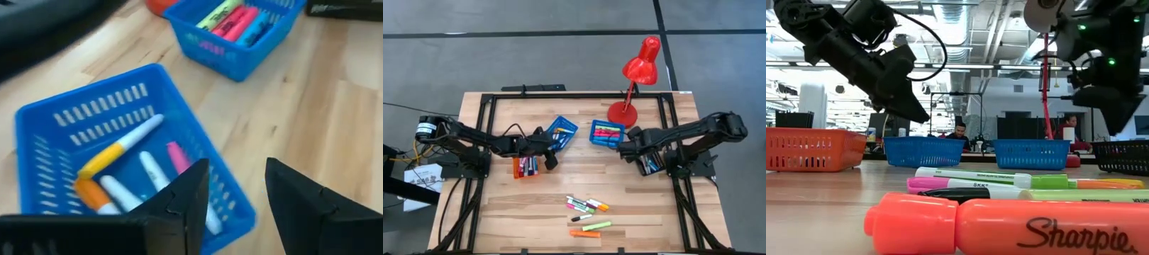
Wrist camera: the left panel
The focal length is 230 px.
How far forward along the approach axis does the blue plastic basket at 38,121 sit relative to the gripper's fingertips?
around 6.5 centimeters
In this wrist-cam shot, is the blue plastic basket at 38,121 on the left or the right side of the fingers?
left
